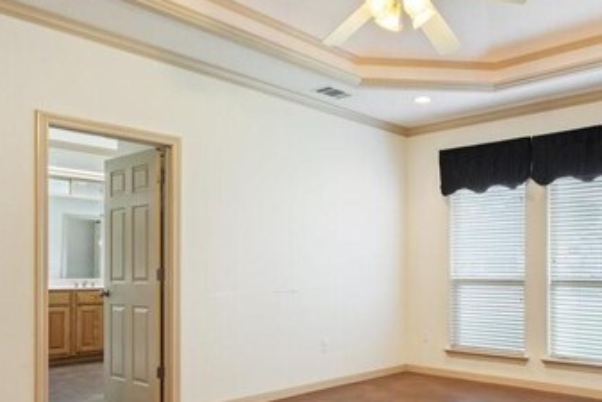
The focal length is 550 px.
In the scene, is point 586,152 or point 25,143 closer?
point 25,143

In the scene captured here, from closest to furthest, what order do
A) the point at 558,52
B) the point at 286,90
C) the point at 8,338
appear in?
the point at 8,338 → the point at 558,52 → the point at 286,90

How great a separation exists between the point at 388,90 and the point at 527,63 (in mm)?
1230

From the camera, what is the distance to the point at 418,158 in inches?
245

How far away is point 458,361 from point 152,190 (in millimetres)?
3436

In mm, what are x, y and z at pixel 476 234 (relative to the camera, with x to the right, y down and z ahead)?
(1853, 353, 5582)

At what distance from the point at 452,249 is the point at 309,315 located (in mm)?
1753

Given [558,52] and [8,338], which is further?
[558,52]

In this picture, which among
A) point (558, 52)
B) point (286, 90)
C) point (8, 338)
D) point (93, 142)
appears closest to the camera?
point (8, 338)

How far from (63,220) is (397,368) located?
556 cm

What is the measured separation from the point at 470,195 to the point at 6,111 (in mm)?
4045

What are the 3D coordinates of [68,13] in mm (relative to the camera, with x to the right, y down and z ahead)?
(-1404, -1143, 3946)

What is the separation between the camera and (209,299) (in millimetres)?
4571

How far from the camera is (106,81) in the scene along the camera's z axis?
13.9ft

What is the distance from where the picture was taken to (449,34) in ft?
10.4

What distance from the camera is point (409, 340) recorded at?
604cm

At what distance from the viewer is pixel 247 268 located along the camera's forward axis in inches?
190

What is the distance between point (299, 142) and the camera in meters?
5.36

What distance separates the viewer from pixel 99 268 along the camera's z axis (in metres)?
9.13

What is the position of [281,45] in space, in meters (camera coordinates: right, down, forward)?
(-0.11, -1.14, 4.38)

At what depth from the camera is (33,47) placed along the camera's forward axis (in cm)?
394

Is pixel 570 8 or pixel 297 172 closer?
pixel 570 8

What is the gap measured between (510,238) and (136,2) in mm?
3757
